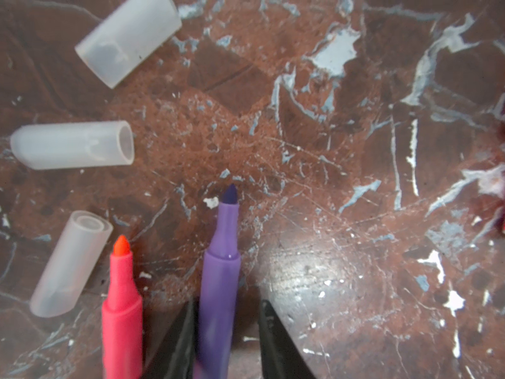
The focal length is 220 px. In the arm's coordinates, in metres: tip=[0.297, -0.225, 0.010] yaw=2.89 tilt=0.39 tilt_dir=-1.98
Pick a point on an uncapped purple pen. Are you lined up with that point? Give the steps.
Uncapped purple pen: at (219, 282)
Going straight down, the gripper lands at: (225, 315)
Offset right in the image ~ -0.003 m
Offset up in the image ~ 0.019 m
Image right, in the arm's axes = (cos(yaw), sin(yaw)) = (cos(2.89), sin(2.89)) = (-0.969, 0.249)
Image up, in the arm's axes = (-sin(yaw), cos(yaw)) = (-0.249, -0.969)
Move = offset right * image right + offset up * image up = -0.003 * (-0.969, 0.249) + 0.019 * (-0.249, -0.969) = (-0.002, -0.019) m
New position = tip + move = (0.297, -0.225) + (-0.002, -0.019) = (0.295, -0.244) m
Distance to move = sqrt((-0.002)**2 + (-0.019)**2) = 0.019 m
Lined up (within 0.02 m)? 0.019 < 0.02, so yes
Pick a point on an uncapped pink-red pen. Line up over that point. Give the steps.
Uncapped pink-red pen: at (121, 299)
Going straight down, the gripper lands at: (225, 315)
Offset right in the image ~ -0.041 m
Offset up in the image ~ 0.013 m
Image right, in the arm's axes = (cos(yaw), sin(yaw)) = (cos(2.89), sin(2.89)) = (-0.969, 0.249)
Image up, in the arm's axes = (-sin(yaw), cos(yaw)) = (-0.249, -0.969)
Move = offset right * image right + offset up * image up = -0.041 * (-0.969, 0.249) + 0.013 * (-0.249, -0.969) = (0.036, -0.023) m
New position = tip + move = (0.297, -0.225) + (0.036, -0.023) = (0.333, -0.248) m
Distance to move = sqrt(0.036**2 + (-0.023)**2) = 0.043 m
Lined up before the move (within 0.02 m)? 0.043 >= 0.02, so no
